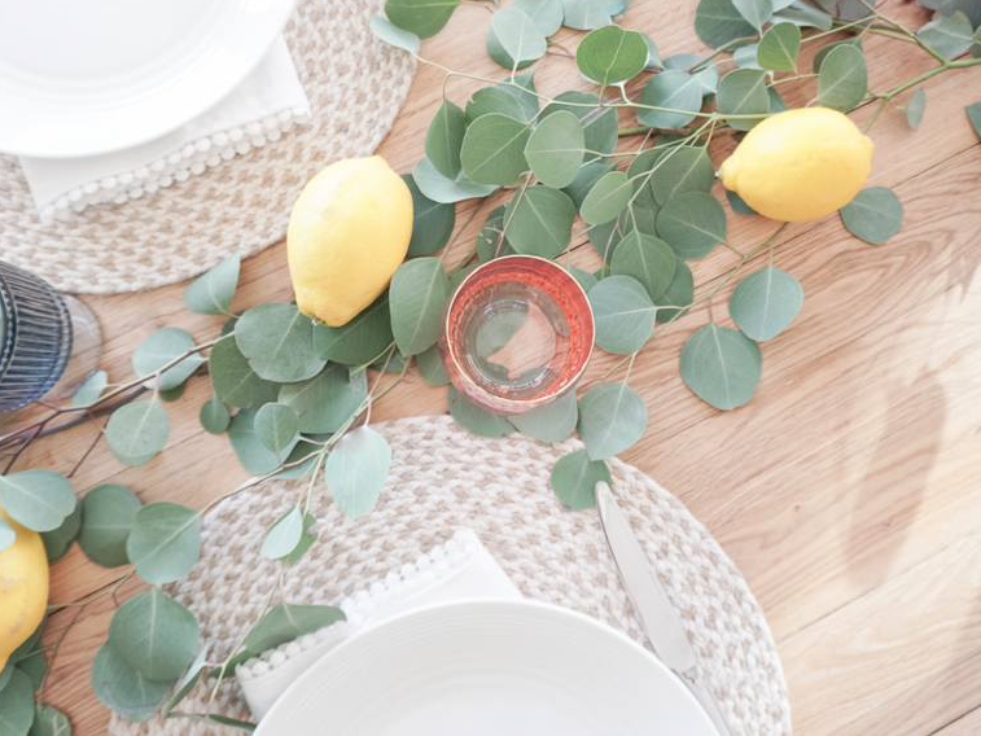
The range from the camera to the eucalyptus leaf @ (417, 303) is 49 cm.
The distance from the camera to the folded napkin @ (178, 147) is 50 cm.
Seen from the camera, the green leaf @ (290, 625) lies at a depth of 47 cm.
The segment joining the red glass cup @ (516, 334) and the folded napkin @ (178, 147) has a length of 21 cm.
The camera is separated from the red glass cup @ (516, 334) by 52 cm.
